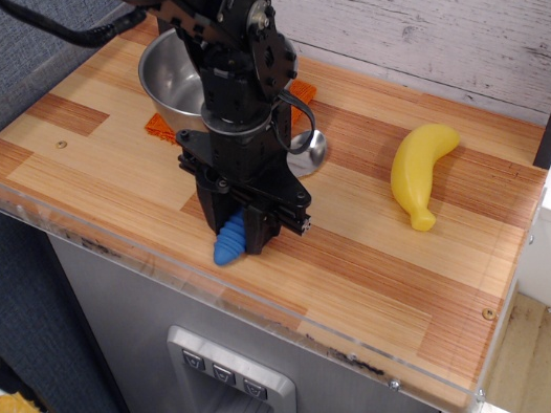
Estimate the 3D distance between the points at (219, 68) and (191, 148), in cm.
8.6
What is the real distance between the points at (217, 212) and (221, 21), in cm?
17.9
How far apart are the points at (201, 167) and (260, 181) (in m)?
0.05
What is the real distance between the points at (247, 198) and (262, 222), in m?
0.02
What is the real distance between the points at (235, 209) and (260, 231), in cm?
5.5
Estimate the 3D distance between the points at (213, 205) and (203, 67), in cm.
11.6
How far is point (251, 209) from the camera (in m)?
0.39
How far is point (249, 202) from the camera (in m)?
0.41
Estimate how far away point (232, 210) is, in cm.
44.4
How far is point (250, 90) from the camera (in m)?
0.34
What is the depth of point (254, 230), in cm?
40.2
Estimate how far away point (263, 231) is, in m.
0.40
